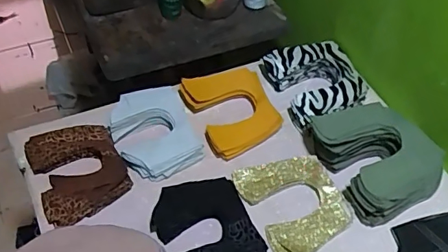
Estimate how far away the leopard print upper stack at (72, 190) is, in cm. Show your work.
Edges: (63, 128), (91, 216)
Real size ≈ 14.0 cm
Size in pixels = √((91 − 63)² + (216 − 128)²) = 92 px
Focal length ≈ 480 px
Distance = focal length × real size ÷ size in pixels = 480 × 14.0 ÷ 92 = 73.0 cm
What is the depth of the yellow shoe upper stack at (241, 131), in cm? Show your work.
Edges: (183, 78), (230, 160)
Real size ≈ 15.5 cm
Size in pixels = √((230 − 183)² + (160 − 78)²) = 95 px
Distance = focal length × real size ÷ size in pixels = 480 × 15.5 ÷ 95 = 78.3 cm
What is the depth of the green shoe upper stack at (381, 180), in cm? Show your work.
Edges: (314, 116), (390, 220)
Real size ≈ 19.1 cm
Size in pixels = √((390 − 314)² + (220 − 116)²) = 129 px
Distance = focal length × real size ÷ size in pixels = 480 × 19.1 ÷ 129 = 71.1 cm
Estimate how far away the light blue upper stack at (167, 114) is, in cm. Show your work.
Edges: (128, 93), (168, 178)
Real size ≈ 14.9 cm
Size in pixels = √((168 − 128)² + (178 − 93)²) = 94 px
Distance = focal length × real size ÷ size in pixels = 480 × 14.9 ÷ 94 = 76.1 cm
